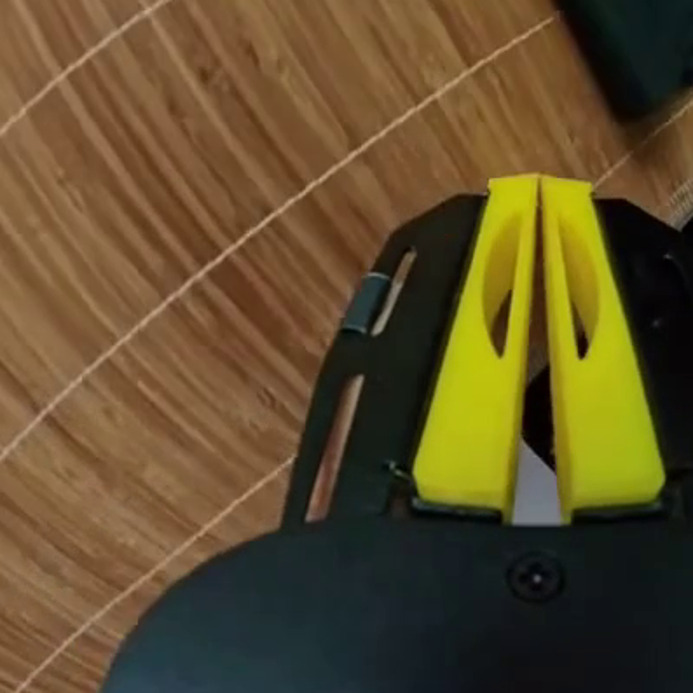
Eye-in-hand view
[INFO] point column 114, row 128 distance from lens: 154 mm
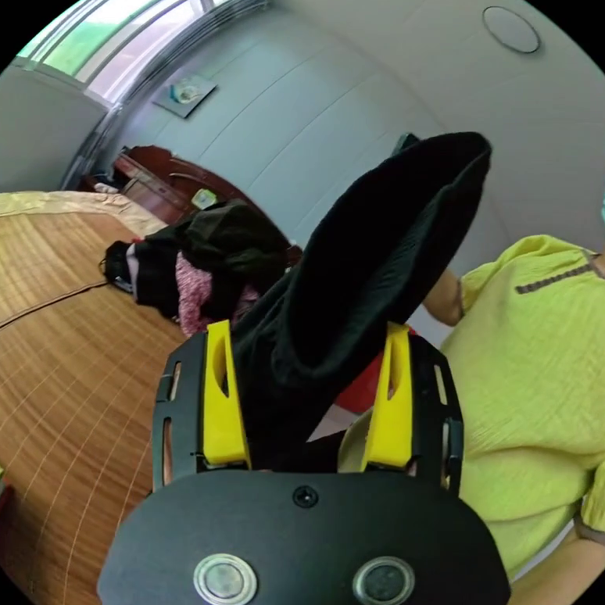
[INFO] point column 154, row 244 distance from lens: 984 mm
